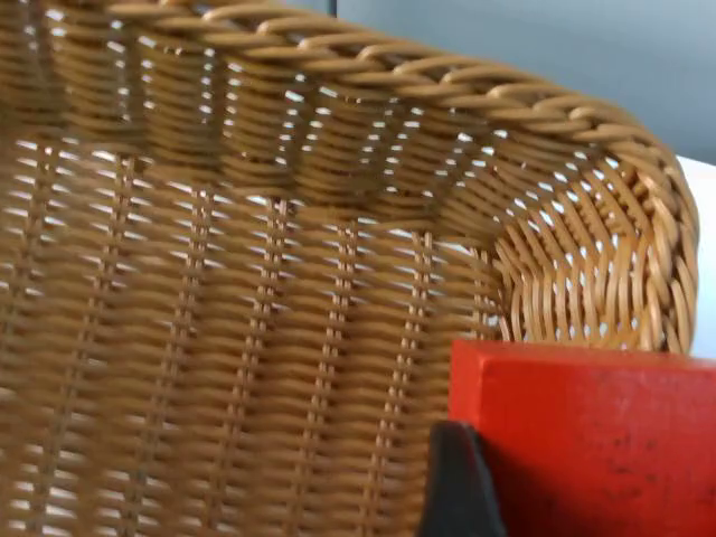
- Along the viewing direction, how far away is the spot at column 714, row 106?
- 15.5 inches
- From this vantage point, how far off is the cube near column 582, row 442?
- 4.4 inches
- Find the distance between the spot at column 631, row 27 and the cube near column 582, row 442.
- 12.6 inches
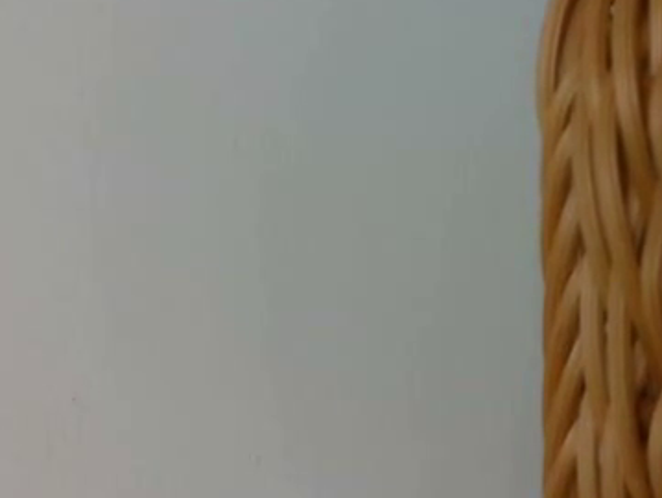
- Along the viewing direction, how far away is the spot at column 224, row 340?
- 10.1 inches
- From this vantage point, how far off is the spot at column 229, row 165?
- 10.3 inches
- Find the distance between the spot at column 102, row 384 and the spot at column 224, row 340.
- 1.1 inches
